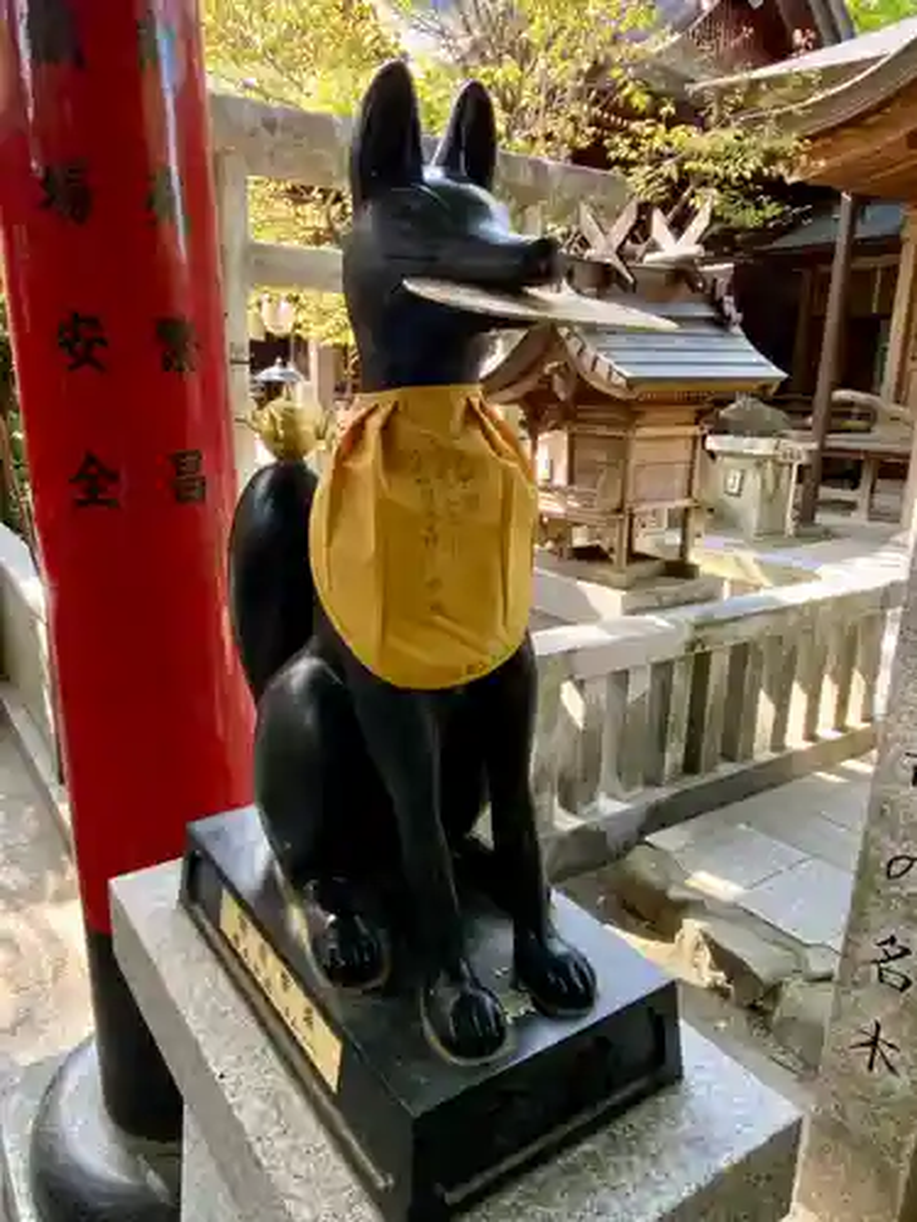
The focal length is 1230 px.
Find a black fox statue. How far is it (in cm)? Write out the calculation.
Pixel: (407, 604)
Endpoints: (407, 69), (429, 1037)
Size in pixels = sqrt((429 - 407)^2 + (1037 - 69)^2) = 968 px
Actual size: about 88.2 cm
Depth = focal length * actual size / size in pixels = 1230 * 88.2 / 968 = 112.1 cm
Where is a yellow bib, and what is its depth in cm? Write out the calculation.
Pixel: (426, 536)
Endpoints: (421, 387), (431, 687)
Size in pixels = sqrt((431 - 421)^2 + (687 - 387)^2) = 300 px
Actual size: about 26.9 cm
Depth = focal length * actual size / size in pixels = 1230 * 26.9 / 300 = 110.3 cm
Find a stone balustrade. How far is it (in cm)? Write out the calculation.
Pixel: (700, 705)
Endpoints: (539, 783), (901, 597)
Size in pixels = sqrt((901 - 539)^2 + (783 - 597)^2) = 407 px
Actual size: about 82.0 cm
Depth = focal length * actual size / size in pixels = 1230 * 82.0 / 407 = 247.8 cm
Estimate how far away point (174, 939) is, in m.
1.288
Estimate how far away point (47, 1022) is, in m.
1.981
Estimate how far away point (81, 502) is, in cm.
139.3
